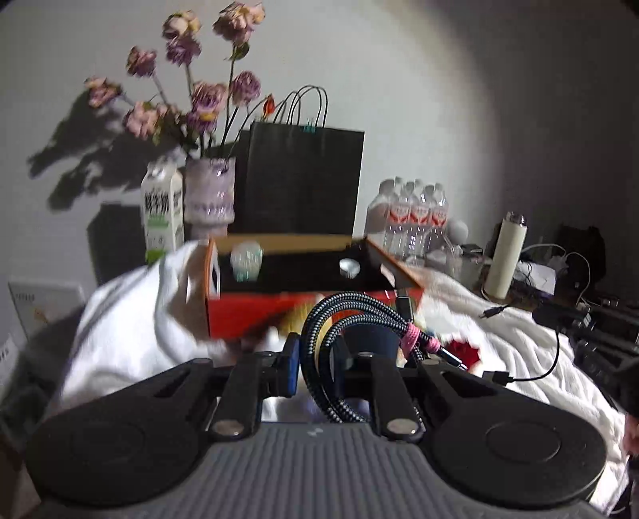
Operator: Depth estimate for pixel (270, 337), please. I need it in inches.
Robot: 11.5 in
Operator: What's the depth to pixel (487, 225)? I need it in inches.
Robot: 33.9 in
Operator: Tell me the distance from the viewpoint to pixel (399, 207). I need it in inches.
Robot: 30.1 in
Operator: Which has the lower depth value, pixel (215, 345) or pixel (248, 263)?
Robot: pixel (215, 345)
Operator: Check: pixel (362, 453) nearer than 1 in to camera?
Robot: no
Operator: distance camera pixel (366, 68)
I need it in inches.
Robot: 24.8 in
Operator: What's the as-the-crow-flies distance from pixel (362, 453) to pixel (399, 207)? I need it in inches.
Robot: 30.2 in
